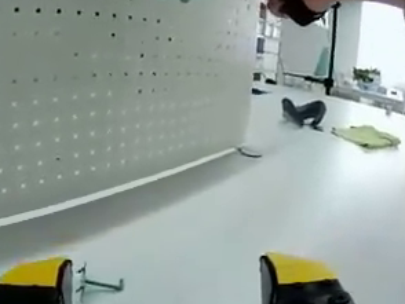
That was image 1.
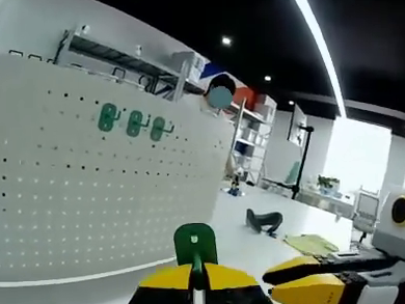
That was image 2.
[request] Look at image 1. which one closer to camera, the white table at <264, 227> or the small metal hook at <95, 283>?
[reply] The small metal hook is nearer the lens.
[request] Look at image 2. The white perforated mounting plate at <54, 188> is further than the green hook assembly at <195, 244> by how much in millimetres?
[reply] That's about 152 mm.
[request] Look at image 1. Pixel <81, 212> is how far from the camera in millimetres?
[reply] 365 mm from the camera.
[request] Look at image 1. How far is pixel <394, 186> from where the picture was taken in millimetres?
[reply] It's 554 mm away.
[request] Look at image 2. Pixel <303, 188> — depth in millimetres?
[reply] Roughly 3090 mm from the viewpoint.
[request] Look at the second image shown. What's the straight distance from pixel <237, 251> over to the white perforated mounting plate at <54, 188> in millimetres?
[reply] About 574 mm apart.
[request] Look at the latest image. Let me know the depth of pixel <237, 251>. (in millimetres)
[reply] Looks like 654 mm.
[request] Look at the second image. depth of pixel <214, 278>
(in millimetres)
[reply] Looks like 85 mm.
